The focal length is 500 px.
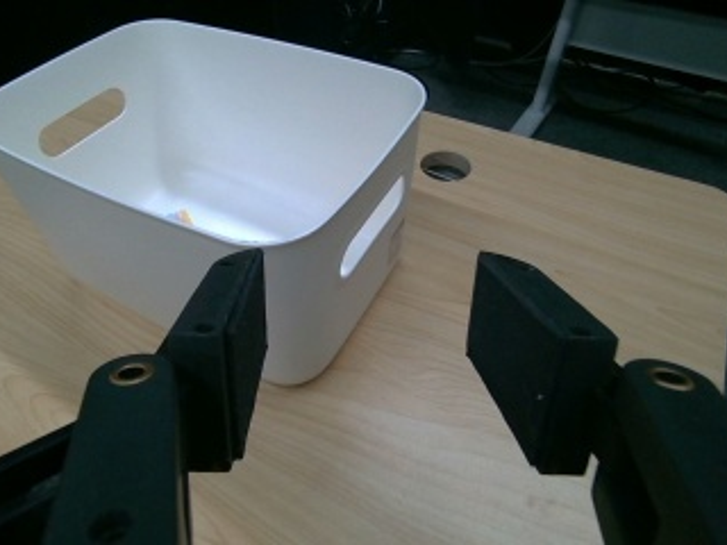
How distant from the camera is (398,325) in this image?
368 mm

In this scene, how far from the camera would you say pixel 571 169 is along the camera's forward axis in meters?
0.50

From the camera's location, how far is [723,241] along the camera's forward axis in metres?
0.44

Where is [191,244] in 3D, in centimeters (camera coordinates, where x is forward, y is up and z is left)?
(23.3, 1.4, 8.3)

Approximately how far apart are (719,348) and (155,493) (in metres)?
0.42

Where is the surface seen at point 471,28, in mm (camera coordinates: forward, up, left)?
(1895, 925, -405)

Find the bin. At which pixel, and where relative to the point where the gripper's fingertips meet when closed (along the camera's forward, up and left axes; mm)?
(141, 248), offset (153, 20, 124)

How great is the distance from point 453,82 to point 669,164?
0.80m

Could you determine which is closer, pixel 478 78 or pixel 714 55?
pixel 714 55

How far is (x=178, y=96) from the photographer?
420mm

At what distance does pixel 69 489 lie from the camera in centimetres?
4.8

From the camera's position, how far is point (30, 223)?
43.5 cm

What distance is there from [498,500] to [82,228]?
0.29 m

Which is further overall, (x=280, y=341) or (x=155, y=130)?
(x=155, y=130)

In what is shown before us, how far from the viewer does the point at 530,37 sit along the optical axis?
191.6 centimetres

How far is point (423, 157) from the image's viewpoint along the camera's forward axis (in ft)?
1.67

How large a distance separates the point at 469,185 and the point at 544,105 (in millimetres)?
1424

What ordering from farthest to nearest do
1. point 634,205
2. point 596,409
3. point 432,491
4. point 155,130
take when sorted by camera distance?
point 634,205 > point 155,130 > point 432,491 > point 596,409
